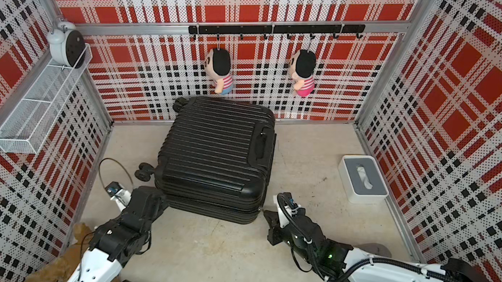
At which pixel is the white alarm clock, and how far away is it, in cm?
(67, 44), 79.4 cm
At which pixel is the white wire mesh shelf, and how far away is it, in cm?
(28, 126), 70.5 cm
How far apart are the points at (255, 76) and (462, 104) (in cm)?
67.5
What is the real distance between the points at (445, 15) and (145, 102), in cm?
112.0
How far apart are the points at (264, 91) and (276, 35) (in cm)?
26.9
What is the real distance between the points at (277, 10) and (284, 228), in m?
0.700
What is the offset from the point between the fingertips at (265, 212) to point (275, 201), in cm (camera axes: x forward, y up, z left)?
-7.6, 5.0, -1.7
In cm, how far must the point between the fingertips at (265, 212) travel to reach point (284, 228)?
11.2
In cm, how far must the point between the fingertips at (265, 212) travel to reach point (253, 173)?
13.1
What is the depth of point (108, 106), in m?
1.205
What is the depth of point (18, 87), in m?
0.732
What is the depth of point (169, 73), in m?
1.091
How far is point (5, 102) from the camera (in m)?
0.689
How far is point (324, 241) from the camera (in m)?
0.641
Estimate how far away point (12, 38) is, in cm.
72.3
